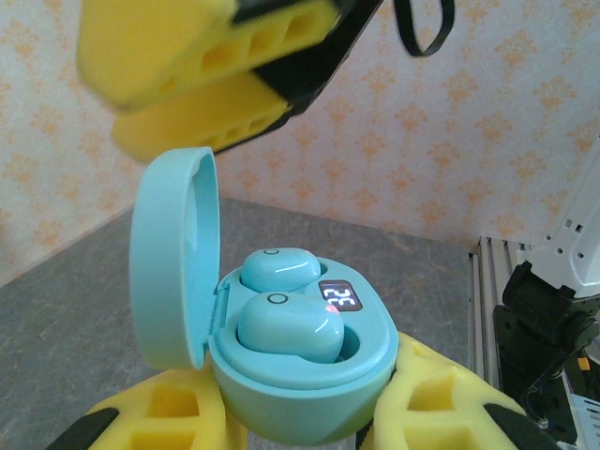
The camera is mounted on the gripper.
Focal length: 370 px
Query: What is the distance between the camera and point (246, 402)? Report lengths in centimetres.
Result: 6.4 centimetres
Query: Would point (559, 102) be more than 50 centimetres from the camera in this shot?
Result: yes
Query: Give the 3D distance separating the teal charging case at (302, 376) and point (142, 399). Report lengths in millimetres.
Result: 30 millimetres
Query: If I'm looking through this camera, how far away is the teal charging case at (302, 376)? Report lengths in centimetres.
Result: 6.1 centimetres
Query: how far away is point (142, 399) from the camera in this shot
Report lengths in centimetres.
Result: 6.6 centimetres
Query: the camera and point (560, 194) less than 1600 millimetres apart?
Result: yes
